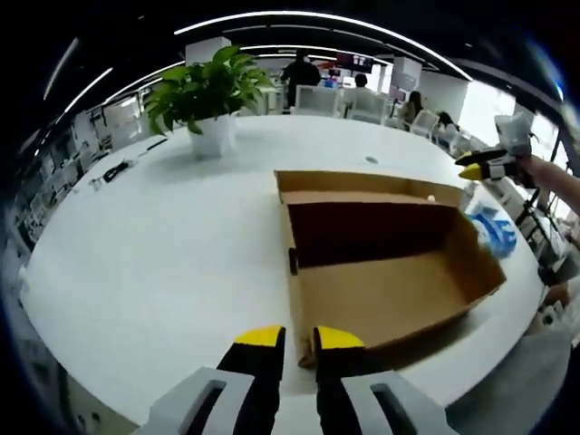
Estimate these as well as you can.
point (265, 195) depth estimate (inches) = 14
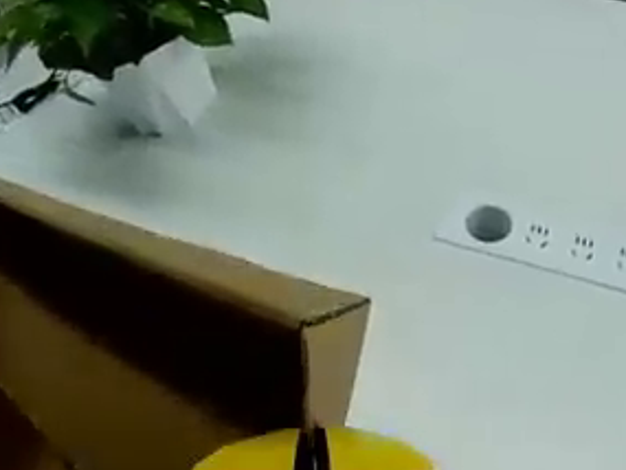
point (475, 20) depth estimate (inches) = 25
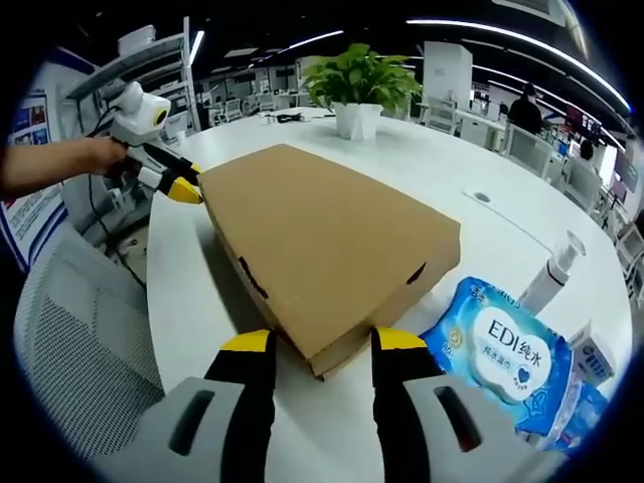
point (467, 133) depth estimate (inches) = 85
